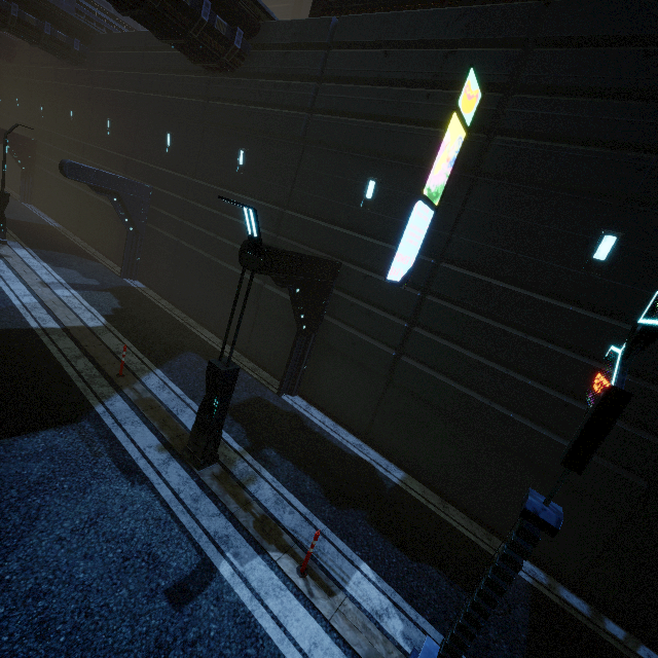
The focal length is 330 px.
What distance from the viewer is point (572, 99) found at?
7105mm

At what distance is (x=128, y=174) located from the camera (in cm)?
1827

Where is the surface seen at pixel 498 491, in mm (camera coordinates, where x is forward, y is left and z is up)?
(8430, -4333, -4175)

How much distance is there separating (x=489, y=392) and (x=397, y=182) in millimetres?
6337

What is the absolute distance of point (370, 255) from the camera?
9.93m

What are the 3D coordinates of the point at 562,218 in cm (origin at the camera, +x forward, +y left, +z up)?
(744, -529, 250)

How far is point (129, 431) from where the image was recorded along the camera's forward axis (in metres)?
7.64

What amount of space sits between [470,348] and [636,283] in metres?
3.54

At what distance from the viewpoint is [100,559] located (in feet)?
16.5

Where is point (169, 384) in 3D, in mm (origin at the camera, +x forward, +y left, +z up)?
(9891, 4806, -1654)

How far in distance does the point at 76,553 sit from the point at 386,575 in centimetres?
531

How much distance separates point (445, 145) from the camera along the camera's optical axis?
24.4 feet

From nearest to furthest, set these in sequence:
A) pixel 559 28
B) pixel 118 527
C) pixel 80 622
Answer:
pixel 80 622
pixel 118 527
pixel 559 28

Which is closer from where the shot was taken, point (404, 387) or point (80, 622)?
point (80, 622)

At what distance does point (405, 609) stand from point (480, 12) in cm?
1307

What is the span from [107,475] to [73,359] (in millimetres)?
4759

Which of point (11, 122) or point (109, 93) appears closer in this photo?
point (109, 93)

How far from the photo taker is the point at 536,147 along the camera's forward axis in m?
7.48

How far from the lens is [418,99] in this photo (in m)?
8.91

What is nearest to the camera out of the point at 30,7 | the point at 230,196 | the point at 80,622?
the point at 80,622

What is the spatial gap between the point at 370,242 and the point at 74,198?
76.5 feet

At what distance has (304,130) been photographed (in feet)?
36.7

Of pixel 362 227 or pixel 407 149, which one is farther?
pixel 362 227
